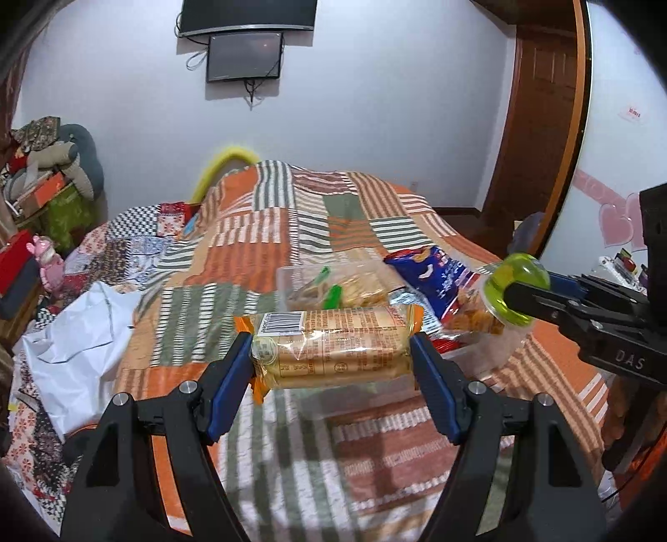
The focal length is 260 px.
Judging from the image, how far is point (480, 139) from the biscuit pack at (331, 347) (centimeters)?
235.1 cm.
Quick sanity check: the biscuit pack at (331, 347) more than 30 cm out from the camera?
No.
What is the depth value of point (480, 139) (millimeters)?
1735 mm.
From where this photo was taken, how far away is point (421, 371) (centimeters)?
9.4 cm.
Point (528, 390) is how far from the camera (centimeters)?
21.7 cm.
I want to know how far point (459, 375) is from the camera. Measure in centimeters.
7.8 cm.
